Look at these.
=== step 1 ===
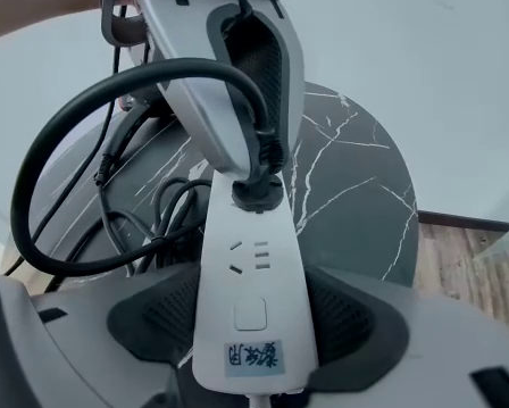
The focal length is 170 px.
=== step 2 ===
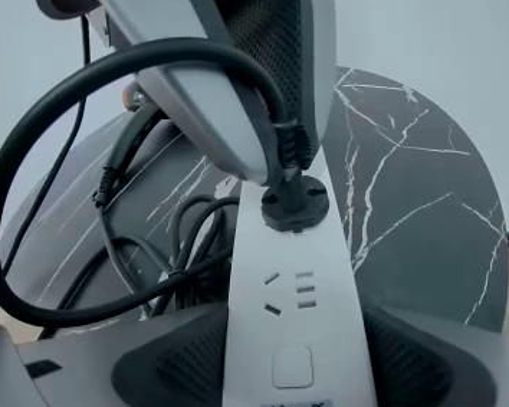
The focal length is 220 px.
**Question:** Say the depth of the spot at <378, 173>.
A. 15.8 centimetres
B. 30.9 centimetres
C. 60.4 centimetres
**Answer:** A

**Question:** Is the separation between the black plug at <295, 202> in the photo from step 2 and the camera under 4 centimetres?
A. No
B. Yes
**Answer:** A

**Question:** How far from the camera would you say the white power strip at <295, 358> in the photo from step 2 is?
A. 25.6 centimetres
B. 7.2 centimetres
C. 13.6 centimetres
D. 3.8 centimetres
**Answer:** B

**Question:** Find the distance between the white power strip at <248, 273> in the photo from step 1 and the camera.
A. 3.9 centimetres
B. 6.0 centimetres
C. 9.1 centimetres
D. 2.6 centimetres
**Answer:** C

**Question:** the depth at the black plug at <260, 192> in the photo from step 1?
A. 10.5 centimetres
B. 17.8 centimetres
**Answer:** A

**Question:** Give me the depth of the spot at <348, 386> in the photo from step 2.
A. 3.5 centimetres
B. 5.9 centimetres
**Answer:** B

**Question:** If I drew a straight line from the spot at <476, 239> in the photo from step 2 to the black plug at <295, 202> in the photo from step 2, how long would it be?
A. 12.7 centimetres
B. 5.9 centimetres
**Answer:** A

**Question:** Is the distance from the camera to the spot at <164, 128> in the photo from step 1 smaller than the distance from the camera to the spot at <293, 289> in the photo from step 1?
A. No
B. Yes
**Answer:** A

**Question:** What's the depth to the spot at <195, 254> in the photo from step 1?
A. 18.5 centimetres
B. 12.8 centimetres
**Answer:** B

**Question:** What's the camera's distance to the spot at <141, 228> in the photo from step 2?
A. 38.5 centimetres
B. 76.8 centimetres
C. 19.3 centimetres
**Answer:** C

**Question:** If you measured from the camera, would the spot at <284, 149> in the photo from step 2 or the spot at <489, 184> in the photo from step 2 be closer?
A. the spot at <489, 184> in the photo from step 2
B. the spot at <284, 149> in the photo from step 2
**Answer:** B

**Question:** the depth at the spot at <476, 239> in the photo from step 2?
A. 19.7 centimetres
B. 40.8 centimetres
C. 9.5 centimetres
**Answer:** C

